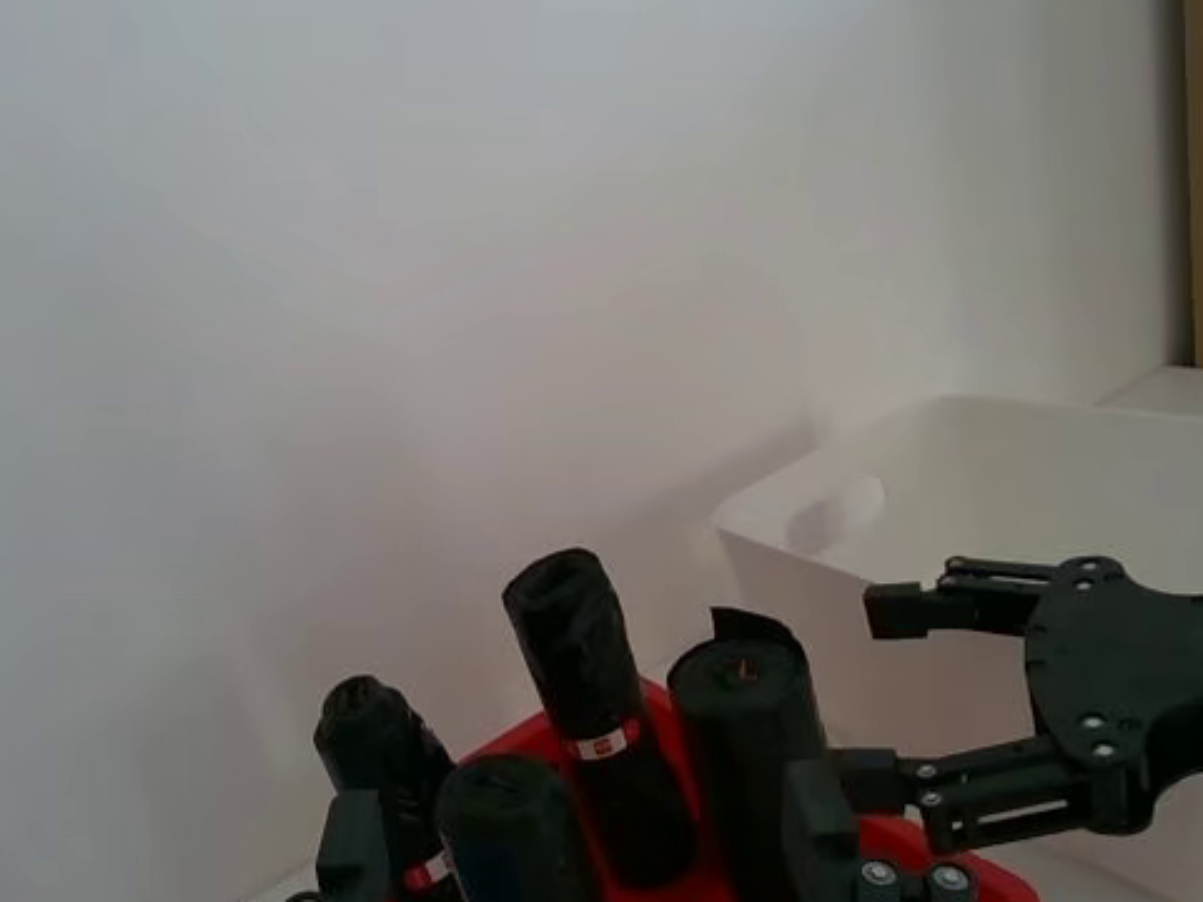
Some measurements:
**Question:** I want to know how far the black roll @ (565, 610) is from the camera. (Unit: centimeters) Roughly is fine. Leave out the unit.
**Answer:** 39

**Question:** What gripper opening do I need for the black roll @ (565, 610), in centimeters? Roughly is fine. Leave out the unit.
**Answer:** 4

